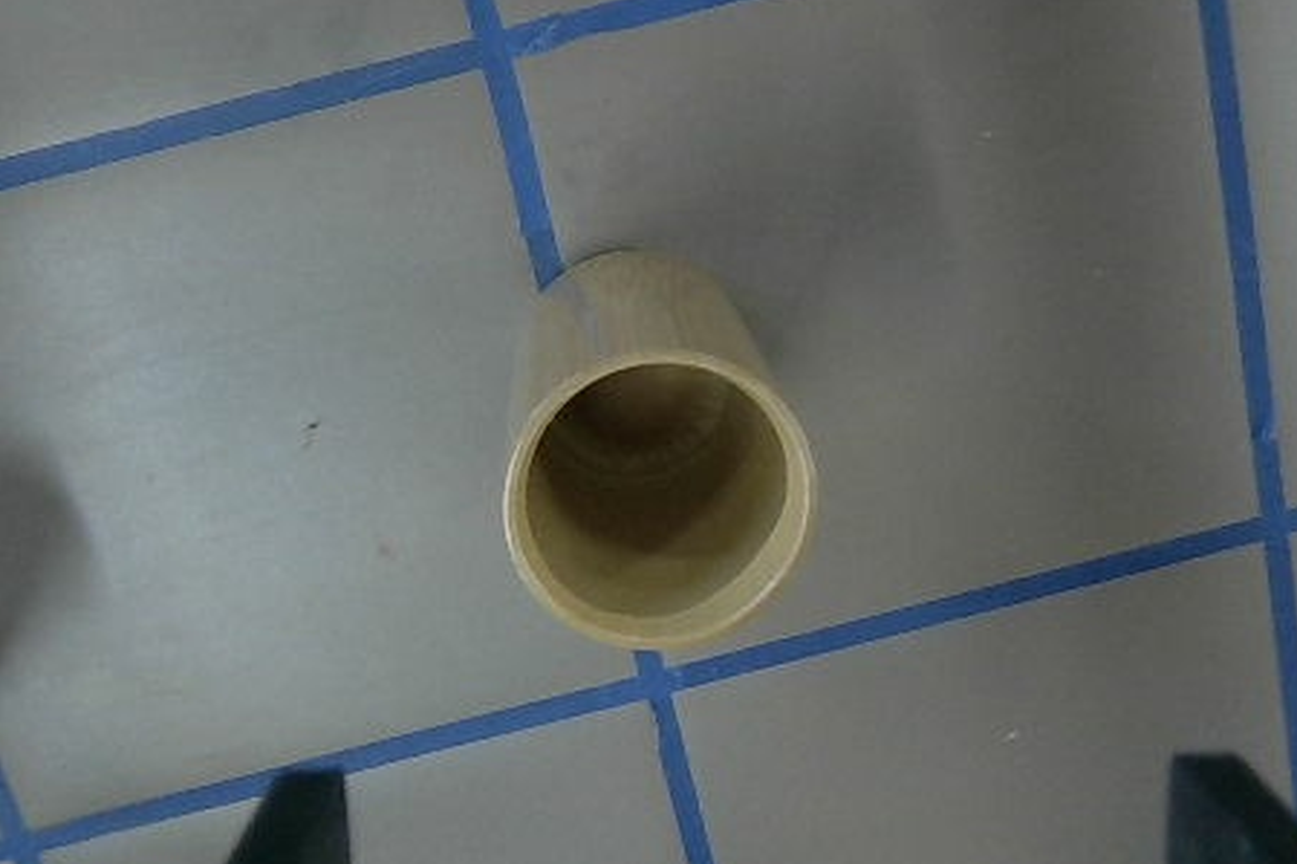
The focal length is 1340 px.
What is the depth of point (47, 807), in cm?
50.0
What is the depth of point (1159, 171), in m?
0.467
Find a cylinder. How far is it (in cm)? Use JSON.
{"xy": [660, 486], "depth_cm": 45.6}
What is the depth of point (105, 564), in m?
0.478
